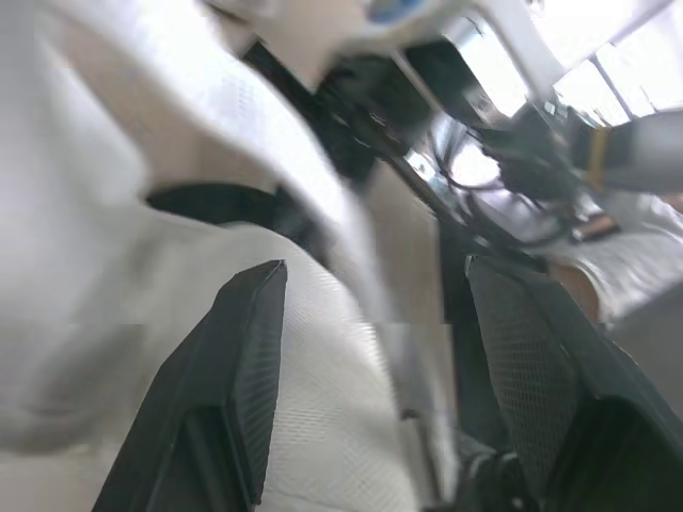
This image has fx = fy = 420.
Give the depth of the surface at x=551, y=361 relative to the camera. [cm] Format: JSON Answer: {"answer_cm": 6.3}
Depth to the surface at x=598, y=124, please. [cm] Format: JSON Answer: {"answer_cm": 33.4}
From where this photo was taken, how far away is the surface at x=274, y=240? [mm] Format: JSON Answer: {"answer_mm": 130}
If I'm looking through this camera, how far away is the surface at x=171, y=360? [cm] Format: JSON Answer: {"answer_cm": 6.7}
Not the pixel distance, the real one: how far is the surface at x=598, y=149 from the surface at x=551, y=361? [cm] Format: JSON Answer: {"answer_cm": 33.6}
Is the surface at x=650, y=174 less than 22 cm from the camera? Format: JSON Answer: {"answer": false}
